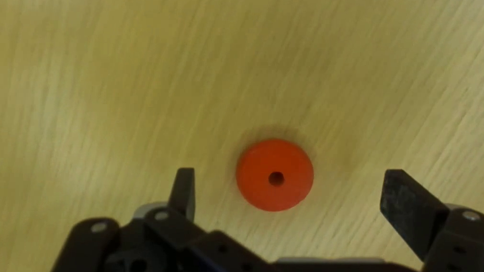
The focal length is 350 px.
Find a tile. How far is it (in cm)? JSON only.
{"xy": [274, 155], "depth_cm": 16.6}
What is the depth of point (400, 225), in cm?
14.4
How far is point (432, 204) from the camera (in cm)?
12.6
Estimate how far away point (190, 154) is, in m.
0.18
